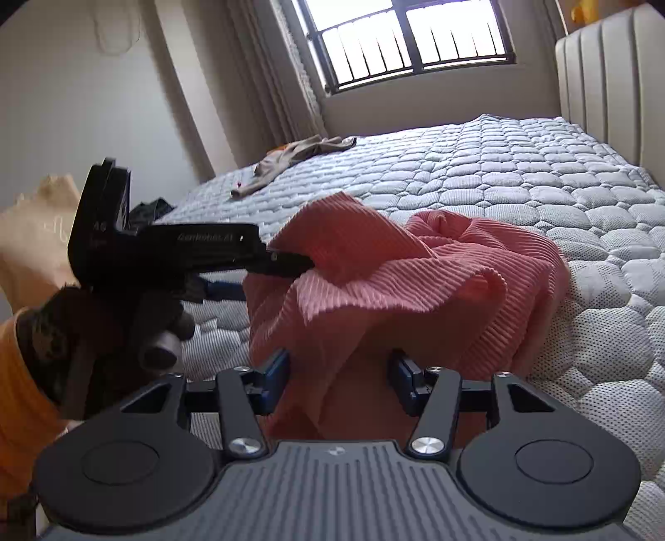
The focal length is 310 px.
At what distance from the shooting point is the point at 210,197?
1.148 meters

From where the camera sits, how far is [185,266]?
0.610 feet

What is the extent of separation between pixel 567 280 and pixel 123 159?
188.8 cm

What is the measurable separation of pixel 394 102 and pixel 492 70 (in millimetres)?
697

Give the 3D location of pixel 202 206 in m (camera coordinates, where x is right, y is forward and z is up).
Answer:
(-0.473, 1.012, 0.266)

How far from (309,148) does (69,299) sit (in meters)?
1.098

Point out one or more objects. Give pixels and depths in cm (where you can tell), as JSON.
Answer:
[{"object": "quilted grey mattress", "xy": [519, 178], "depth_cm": 41.9}, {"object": "padded beige headboard", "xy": [602, 83]}, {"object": "pink ribbed garment", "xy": [415, 283]}, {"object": "beige garment", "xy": [290, 158], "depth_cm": 109.3}]

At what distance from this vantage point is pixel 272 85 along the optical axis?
1925 millimetres

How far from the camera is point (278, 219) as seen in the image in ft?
1.942

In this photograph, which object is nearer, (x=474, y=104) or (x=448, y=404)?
(x=448, y=404)

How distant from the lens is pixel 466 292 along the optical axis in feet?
0.420

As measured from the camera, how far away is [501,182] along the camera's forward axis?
1.407ft

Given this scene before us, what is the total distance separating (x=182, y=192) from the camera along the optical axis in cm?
170.5

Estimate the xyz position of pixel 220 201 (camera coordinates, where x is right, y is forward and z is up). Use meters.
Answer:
(-0.384, 0.970, 0.269)

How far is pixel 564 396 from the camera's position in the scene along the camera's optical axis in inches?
5.55

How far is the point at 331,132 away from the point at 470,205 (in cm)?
197.6

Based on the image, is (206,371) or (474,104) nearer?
(206,371)

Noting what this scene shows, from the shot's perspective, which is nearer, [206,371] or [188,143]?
[206,371]
